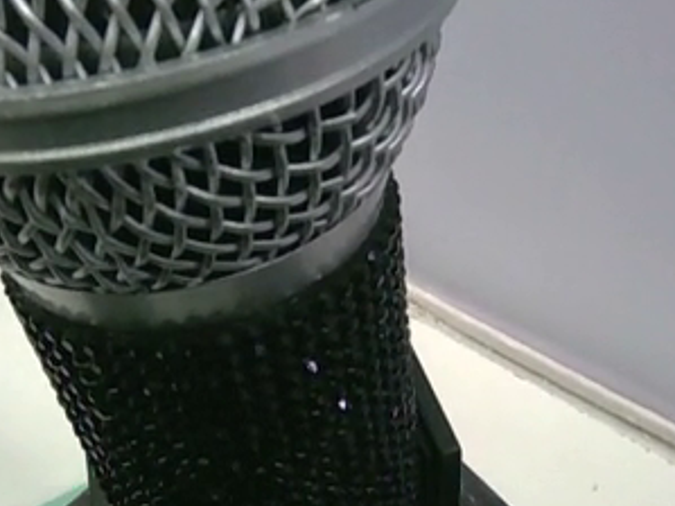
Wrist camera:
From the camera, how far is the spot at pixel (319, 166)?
Around 7.5 centimeters.

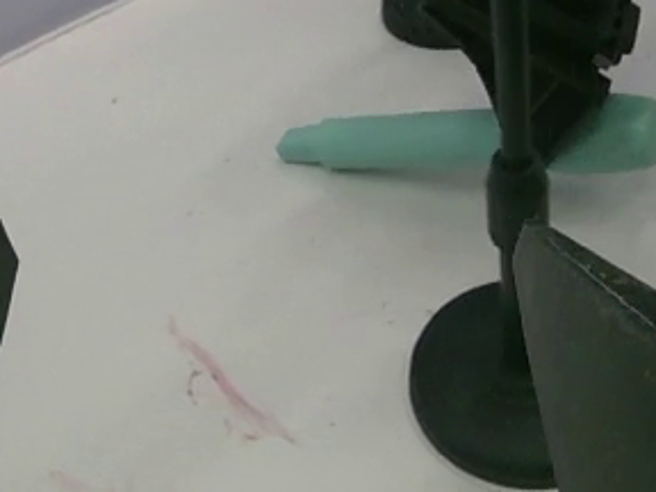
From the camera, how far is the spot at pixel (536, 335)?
Around 14.2 centimeters.

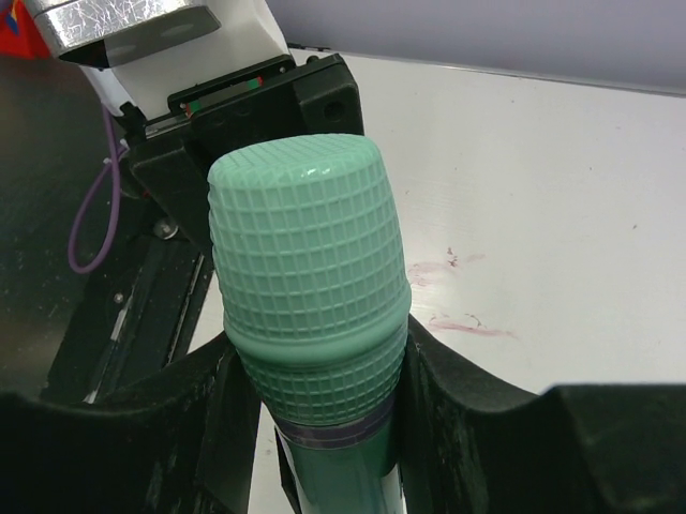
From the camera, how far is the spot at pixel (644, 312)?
Around 47.7 centimeters.

